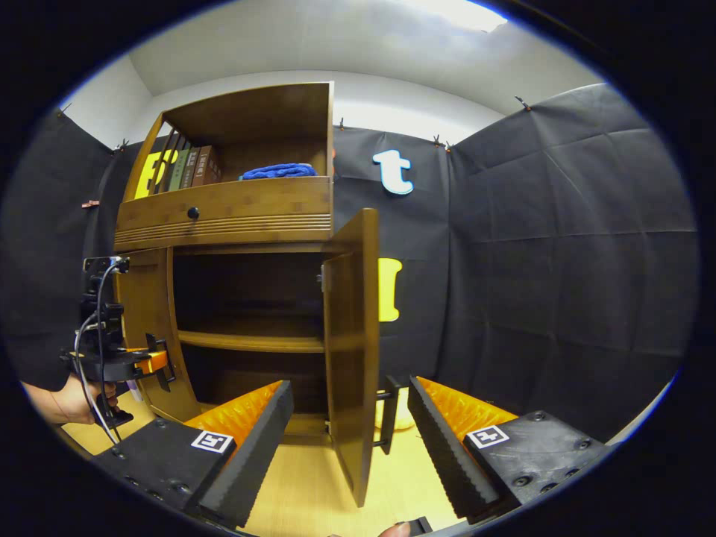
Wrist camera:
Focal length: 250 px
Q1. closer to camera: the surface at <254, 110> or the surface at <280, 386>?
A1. Looking at the surface at <254, 110> and the surface at <280, 386>, what sits nearer the lens is the surface at <280, 386>.

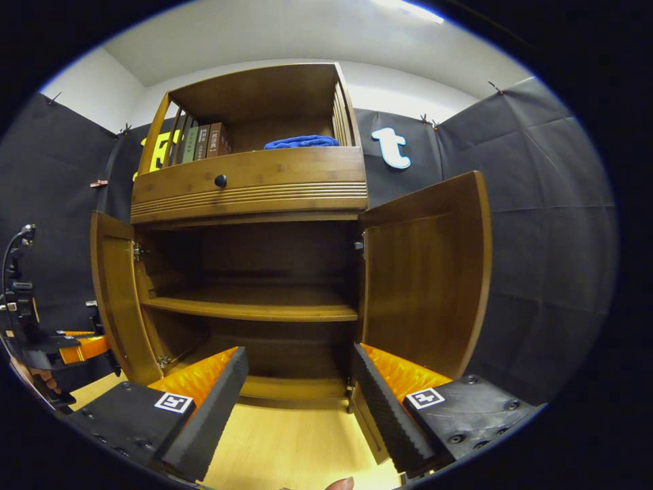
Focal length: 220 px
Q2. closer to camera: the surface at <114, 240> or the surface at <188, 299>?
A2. Looking at the surface at <114, 240> and the surface at <188, 299>, what sits nearer the lens is the surface at <114, 240>.

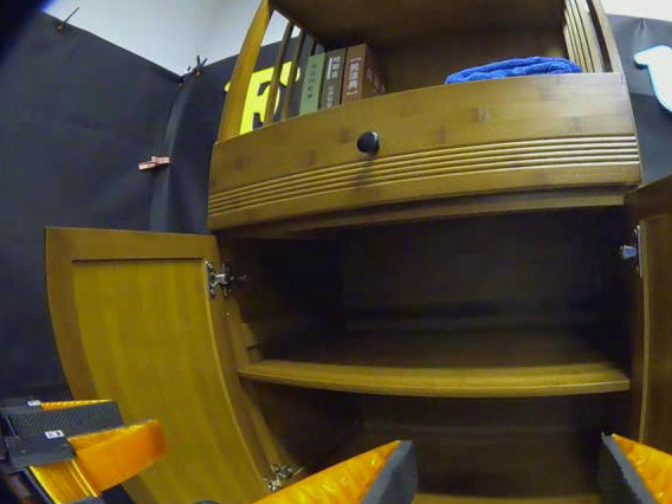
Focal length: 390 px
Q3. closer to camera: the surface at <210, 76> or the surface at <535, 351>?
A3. Looking at the surface at <210, 76> and the surface at <535, 351>, what sits nearer the lens is the surface at <535, 351>.

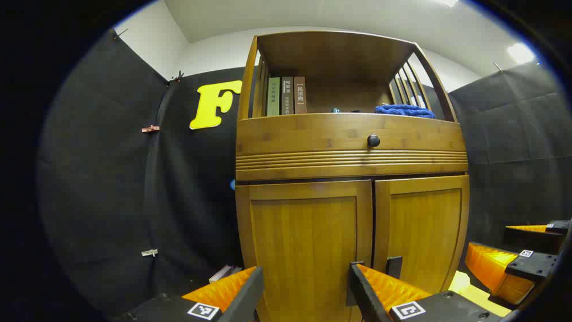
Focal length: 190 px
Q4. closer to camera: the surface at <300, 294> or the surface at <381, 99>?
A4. Looking at the surface at <300, 294> and the surface at <381, 99>, what sits nearer the lens is the surface at <300, 294>.

